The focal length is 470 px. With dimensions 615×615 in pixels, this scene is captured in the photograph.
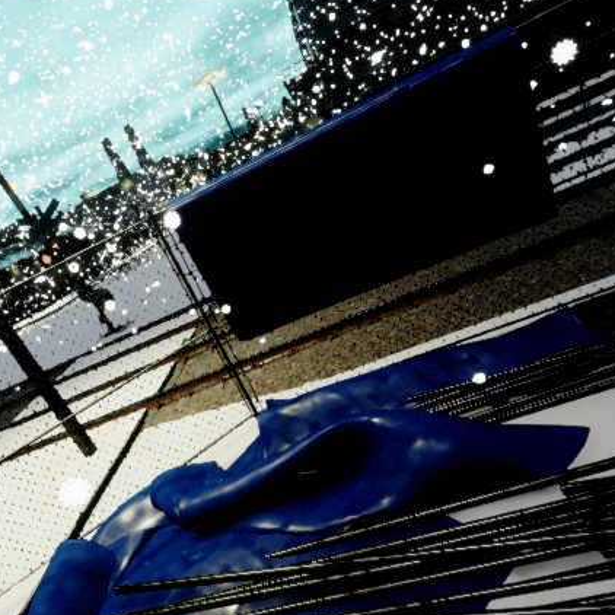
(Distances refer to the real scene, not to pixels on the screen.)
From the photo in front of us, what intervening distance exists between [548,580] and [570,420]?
5.84 feet

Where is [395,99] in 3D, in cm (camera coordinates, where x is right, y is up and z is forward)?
(86, 209, 516)

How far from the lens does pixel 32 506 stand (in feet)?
21.4

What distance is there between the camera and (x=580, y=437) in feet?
13.3

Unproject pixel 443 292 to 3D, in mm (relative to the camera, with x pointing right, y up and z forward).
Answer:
(2069, 194, 7638)

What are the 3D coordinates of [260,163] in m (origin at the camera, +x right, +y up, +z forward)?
(-0.56, 1.58, 5.38)

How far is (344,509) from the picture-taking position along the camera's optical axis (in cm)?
405

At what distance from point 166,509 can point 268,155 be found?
13.6 feet

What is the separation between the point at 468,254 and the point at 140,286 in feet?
79.3

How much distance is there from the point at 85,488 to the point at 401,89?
477cm

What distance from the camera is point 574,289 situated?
654 centimetres

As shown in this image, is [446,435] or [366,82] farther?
[366,82]

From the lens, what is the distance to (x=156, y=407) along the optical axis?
830 cm

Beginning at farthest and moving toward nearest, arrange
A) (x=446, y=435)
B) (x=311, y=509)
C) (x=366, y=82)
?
(x=366, y=82) → (x=311, y=509) → (x=446, y=435)

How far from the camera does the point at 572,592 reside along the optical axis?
2984mm

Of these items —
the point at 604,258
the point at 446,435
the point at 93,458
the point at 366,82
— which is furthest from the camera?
the point at 366,82

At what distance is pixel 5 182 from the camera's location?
15276 mm

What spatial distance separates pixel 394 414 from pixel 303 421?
140cm

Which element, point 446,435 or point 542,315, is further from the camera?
point 542,315

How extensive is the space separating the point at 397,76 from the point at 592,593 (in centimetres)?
1692

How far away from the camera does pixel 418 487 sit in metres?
3.82

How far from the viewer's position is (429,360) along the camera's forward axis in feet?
18.6

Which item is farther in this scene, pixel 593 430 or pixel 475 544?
pixel 593 430
